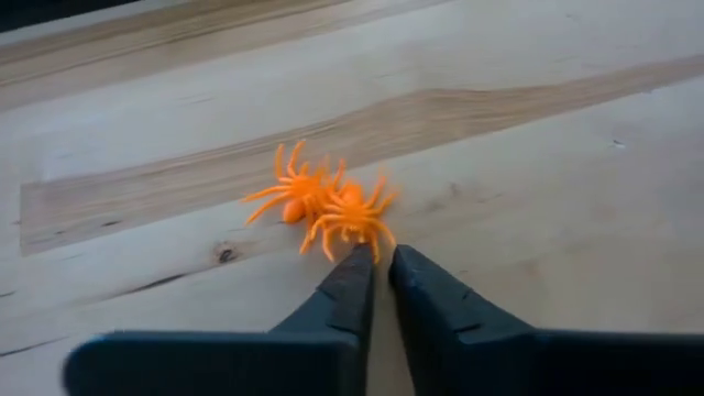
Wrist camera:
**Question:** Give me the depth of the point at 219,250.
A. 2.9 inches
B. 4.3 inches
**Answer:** B. 4.3 inches

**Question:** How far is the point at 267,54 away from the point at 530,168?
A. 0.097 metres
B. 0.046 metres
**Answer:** A. 0.097 metres

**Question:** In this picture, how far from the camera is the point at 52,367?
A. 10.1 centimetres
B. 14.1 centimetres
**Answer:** A. 10.1 centimetres

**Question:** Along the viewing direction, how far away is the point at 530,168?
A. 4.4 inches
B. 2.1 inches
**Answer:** A. 4.4 inches

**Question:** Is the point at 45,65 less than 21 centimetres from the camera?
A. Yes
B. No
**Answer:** A. Yes

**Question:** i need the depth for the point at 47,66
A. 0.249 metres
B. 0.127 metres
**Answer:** B. 0.127 metres

